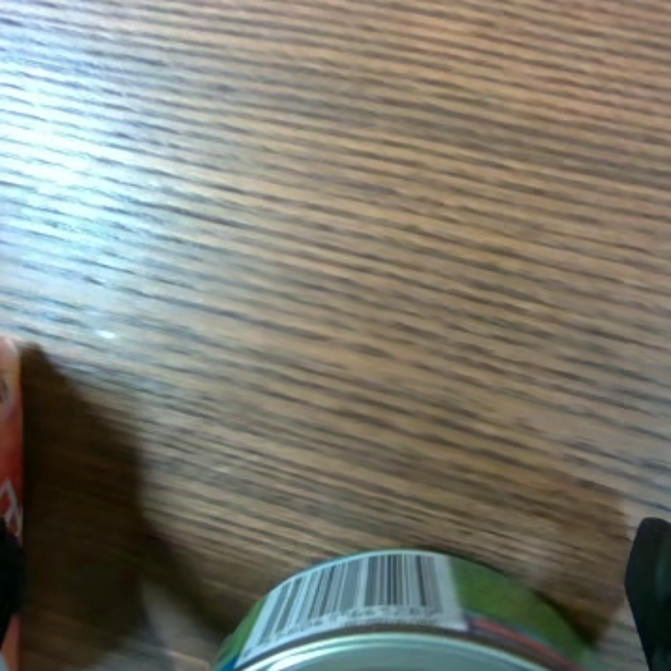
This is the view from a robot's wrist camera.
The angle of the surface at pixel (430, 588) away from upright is 2°.
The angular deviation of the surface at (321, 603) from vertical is 2°.
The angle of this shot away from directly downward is 6°.
